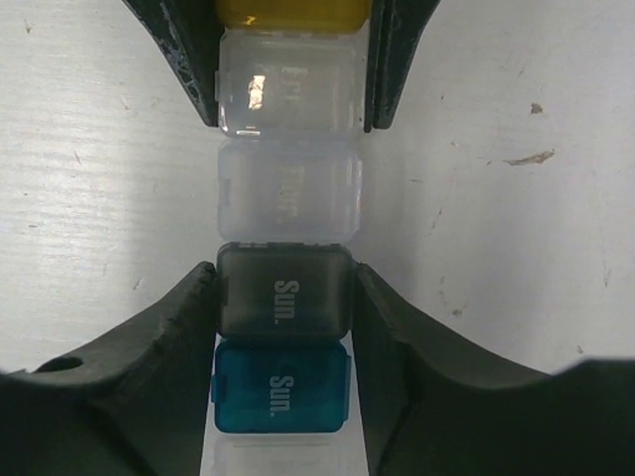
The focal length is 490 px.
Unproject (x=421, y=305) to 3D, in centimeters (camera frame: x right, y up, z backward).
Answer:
(3.5, -2.3, -16.7)

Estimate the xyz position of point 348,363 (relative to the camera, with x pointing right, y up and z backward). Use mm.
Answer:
(9, -36, -143)

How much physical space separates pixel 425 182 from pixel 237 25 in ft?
0.25

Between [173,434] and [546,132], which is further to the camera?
[546,132]

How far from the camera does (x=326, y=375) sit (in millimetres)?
141

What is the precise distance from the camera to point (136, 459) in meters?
0.07

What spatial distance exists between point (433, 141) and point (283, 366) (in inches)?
3.34

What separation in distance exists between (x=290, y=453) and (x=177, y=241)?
0.08 m

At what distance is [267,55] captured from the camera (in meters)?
0.13

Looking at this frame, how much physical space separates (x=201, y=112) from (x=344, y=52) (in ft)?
0.14

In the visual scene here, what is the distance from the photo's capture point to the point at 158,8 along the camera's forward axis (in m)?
0.10

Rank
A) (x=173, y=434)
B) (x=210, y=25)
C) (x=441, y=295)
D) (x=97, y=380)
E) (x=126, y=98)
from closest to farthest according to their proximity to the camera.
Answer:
1. (x=97, y=380)
2. (x=173, y=434)
3. (x=210, y=25)
4. (x=126, y=98)
5. (x=441, y=295)

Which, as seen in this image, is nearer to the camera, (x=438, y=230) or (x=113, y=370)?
(x=113, y=370)

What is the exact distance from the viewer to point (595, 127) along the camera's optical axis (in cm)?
16.3

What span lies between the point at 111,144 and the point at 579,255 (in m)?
0.16

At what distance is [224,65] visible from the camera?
0.13 metres

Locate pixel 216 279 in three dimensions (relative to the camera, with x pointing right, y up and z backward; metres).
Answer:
(-0.028, -0.011, -0.135)

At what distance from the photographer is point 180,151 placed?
0.492ft

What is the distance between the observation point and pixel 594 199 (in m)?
0.17

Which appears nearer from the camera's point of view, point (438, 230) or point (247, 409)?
point (247, 409)

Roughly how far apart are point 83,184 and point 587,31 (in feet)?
0.56

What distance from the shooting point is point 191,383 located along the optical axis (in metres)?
0.10

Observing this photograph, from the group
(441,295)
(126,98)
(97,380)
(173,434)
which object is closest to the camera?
(97,380)
